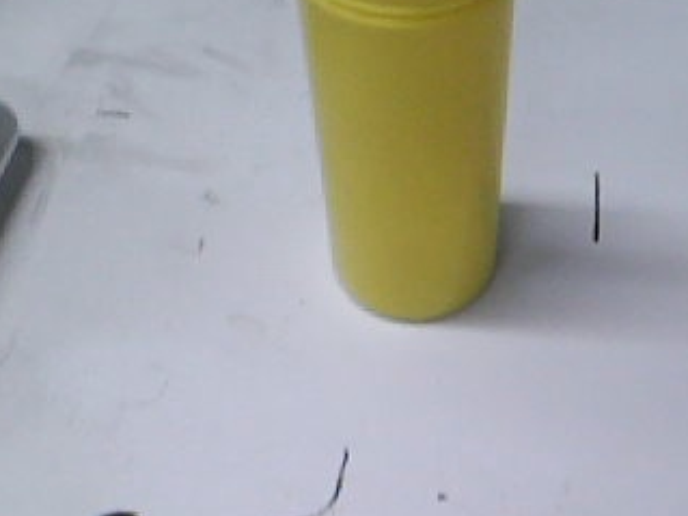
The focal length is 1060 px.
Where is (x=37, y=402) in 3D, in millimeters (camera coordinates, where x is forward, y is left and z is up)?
(381, 105, -50)

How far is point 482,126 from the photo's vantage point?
0.325 m

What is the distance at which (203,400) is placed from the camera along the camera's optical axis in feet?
1.239

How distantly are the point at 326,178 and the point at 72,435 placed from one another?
124mm

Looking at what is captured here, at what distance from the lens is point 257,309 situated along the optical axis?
1.315ft

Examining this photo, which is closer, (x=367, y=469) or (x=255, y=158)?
(x=367, y=469)

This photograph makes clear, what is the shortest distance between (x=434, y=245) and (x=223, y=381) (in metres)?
0.090

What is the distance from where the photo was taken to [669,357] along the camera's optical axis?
375mm

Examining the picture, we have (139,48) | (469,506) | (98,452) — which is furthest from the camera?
(139,48)

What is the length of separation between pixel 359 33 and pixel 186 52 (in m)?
0.222

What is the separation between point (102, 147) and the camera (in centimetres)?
45.8

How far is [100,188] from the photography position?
0.443m

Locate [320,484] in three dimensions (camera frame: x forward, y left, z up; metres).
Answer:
(0.354, 0.008, -0.075)

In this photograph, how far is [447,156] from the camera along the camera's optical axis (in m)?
0.327

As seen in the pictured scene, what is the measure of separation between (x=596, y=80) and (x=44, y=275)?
0.806ft

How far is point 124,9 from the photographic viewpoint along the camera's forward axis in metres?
0.514

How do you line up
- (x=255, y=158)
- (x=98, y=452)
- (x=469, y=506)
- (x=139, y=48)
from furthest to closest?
(x=139, y=48) > (x=255, y=158) > (x=98, y=452) > (x=469, y=506)

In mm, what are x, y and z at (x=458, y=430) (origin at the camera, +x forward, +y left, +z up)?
(362, -39, -59)

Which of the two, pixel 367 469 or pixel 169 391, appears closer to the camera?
pixel 367 469

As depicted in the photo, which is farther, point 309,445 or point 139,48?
point 139,48

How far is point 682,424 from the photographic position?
14.06 inches

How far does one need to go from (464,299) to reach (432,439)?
5.8 cm

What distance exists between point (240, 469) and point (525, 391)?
4.00 inches
